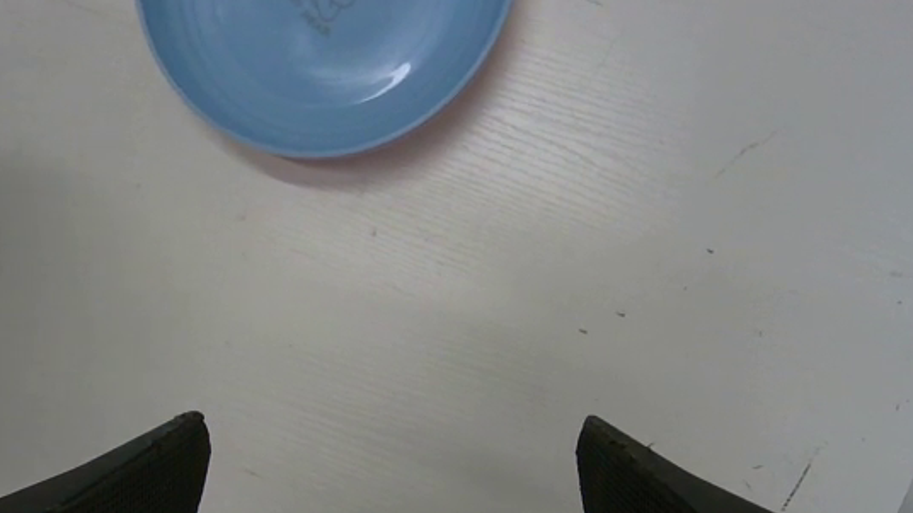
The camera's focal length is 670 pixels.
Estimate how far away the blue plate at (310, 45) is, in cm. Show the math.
True span ≈ 17.9 cm
Edge pixels: (152, 46), (491, 46)
Apparent span = 491 - 152 = 339 px
Distance = focal length · true span / apparent span = 670 · 17.9 / 339 = 35.4 cm
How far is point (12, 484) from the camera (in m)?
0.42
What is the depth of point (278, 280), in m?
0.38
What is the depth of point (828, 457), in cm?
35.7
